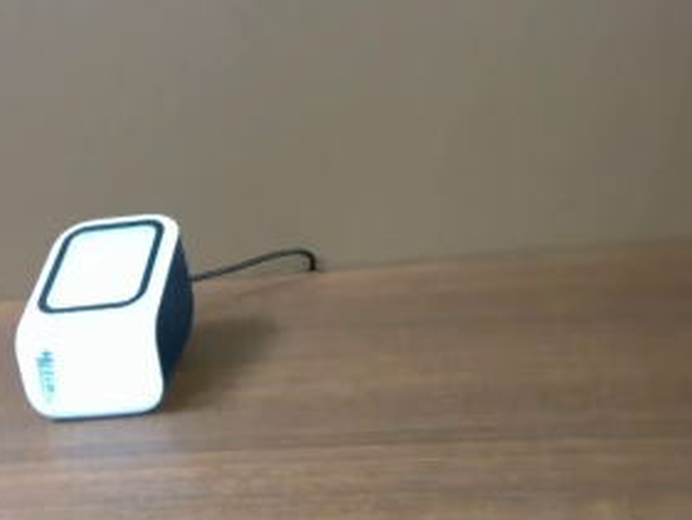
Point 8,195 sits sixty-six centimetres from the camera.
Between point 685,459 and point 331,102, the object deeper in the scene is point 331,102.
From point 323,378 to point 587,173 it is twenty-five centimetres.
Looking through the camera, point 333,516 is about thirty-eight centimetres away.
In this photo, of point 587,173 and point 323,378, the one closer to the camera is point 323,378.
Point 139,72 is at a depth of sixty centimetres.
